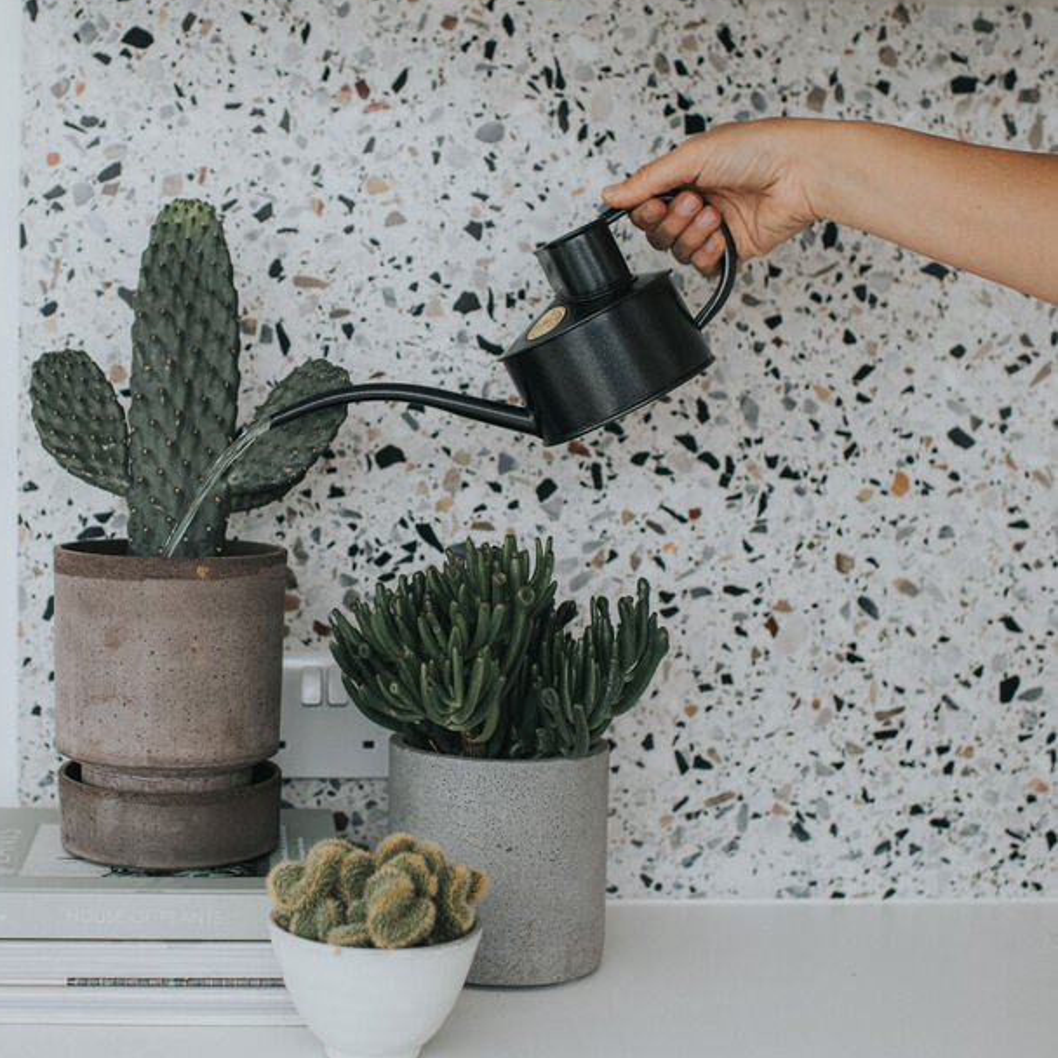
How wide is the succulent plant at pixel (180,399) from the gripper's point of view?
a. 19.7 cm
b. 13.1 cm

a

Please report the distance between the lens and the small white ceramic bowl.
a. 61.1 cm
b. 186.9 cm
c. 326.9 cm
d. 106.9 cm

d

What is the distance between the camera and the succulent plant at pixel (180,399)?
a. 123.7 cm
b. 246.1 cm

a

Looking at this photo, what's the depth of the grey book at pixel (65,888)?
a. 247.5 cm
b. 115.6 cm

b

